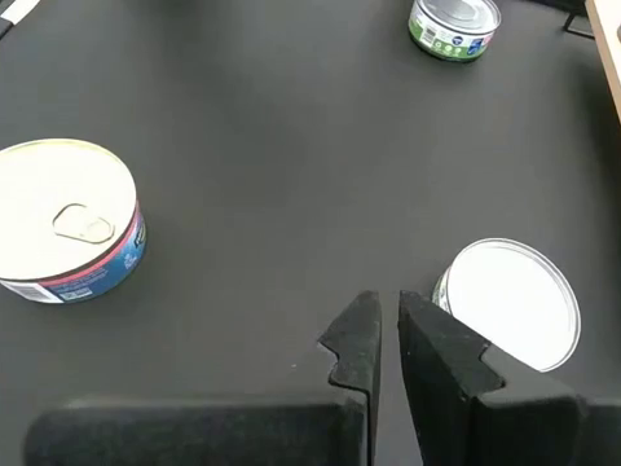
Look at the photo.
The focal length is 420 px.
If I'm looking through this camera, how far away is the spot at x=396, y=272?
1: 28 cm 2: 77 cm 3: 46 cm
1
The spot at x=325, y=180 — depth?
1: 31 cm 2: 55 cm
1
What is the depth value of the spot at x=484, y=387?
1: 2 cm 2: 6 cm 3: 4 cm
2
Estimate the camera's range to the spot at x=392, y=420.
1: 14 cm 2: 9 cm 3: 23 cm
3
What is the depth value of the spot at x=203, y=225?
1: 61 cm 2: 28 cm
2
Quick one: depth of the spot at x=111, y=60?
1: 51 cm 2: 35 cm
2
